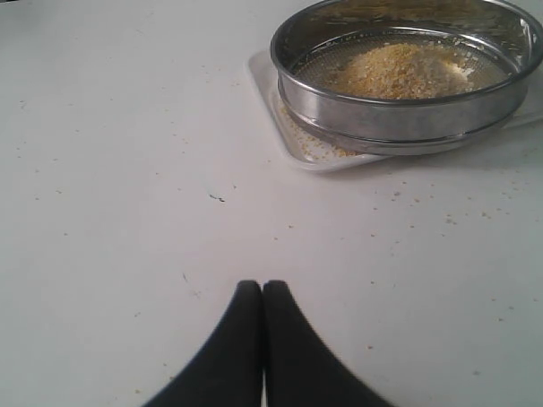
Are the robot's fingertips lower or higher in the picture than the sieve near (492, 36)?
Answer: lower
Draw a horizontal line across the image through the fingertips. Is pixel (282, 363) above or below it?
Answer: below
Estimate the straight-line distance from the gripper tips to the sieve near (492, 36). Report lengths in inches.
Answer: 15.0 in
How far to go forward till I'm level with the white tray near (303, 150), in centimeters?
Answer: 24.3 cm
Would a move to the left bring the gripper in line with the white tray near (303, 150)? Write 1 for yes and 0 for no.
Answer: 0
